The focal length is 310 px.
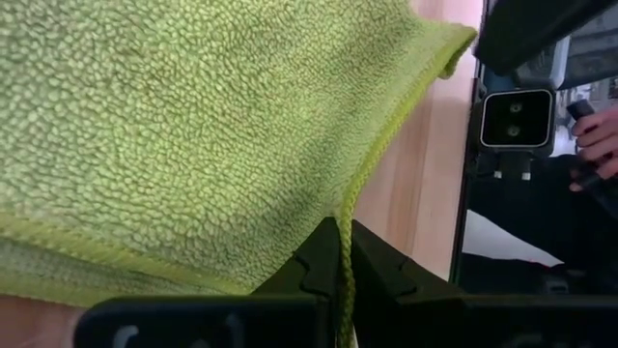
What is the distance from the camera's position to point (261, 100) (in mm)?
117

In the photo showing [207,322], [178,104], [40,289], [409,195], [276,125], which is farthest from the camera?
[409,195]

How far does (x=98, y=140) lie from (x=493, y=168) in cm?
25.8

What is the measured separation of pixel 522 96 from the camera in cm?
23.1

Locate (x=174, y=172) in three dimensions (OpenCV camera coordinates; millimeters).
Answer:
(-42, -2, 96)

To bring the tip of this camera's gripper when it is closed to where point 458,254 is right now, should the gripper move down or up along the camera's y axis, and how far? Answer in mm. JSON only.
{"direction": "down", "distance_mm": 43}

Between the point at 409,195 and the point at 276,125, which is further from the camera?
the point at 409,195

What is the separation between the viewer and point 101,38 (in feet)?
0.270

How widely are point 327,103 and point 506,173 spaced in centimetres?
18.0

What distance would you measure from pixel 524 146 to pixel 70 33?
0.260m

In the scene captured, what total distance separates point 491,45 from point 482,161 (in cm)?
14.0

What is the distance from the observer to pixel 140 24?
87 mm

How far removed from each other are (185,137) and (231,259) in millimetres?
43

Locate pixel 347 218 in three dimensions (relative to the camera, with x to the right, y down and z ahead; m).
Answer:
(0.011, 0.013, 0.101)

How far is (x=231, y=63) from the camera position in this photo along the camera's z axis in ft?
0.350

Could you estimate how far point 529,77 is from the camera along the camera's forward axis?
228mm

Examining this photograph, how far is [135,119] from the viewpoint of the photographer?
0.089 metres

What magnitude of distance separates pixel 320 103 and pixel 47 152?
9.3cm

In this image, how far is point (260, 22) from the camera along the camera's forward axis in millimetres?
112

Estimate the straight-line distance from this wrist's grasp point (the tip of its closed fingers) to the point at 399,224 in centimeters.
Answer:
8.8

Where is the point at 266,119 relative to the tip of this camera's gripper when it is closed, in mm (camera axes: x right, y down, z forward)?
(-27, -41, 9)

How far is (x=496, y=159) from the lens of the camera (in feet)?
0.786

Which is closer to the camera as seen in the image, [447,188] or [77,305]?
[77,305]

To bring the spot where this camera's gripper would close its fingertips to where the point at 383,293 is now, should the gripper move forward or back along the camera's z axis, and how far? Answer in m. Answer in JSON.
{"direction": "back", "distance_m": 0.047}

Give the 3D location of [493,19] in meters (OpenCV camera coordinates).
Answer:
(0.073, -0.063, 0.123)

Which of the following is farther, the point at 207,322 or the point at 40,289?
the point at 40,289

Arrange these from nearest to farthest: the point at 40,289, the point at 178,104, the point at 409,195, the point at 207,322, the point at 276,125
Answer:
the point at 207,322 → the point at 40,289 → the point at 178,104 → the point at 276,125 → the point at 409,195
